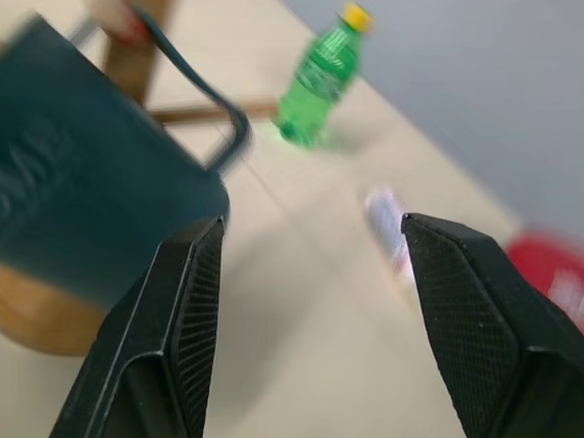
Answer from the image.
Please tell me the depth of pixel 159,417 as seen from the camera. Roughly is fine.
0.06 m
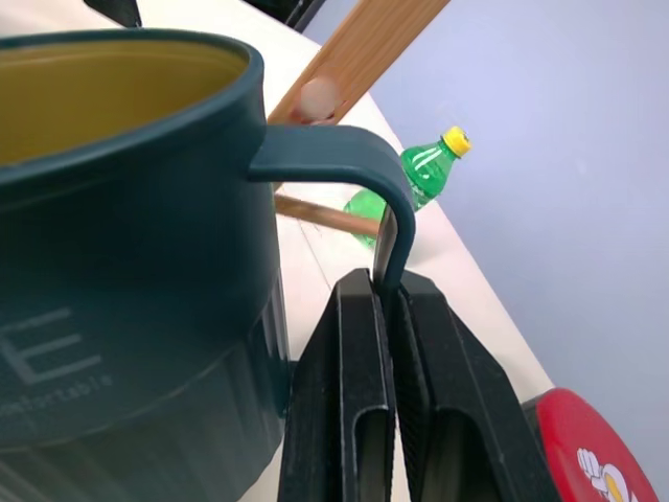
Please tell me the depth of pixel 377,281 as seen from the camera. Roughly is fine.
0.08 m
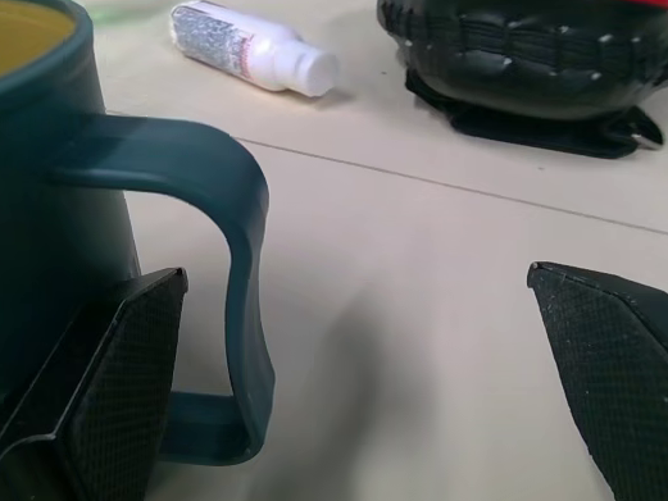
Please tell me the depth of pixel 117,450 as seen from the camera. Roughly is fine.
0.06 m
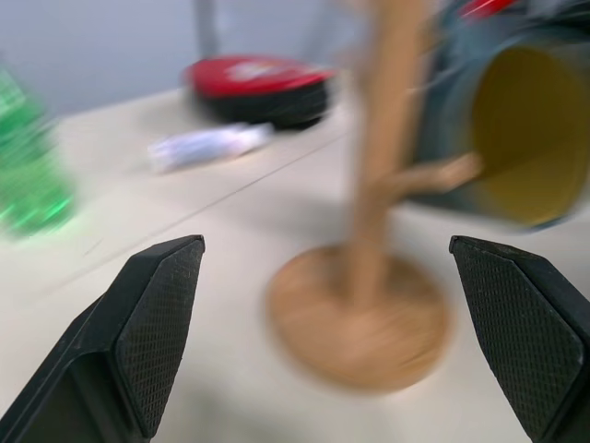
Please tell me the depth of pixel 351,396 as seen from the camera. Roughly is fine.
0.20 m
